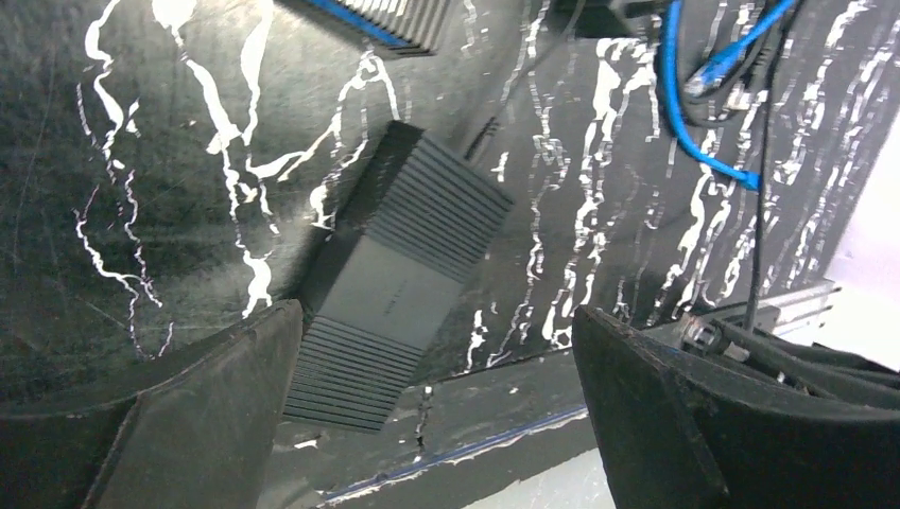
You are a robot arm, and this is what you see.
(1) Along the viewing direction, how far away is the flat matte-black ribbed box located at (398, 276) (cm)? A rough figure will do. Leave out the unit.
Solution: 21
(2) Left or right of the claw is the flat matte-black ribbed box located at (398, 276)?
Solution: left
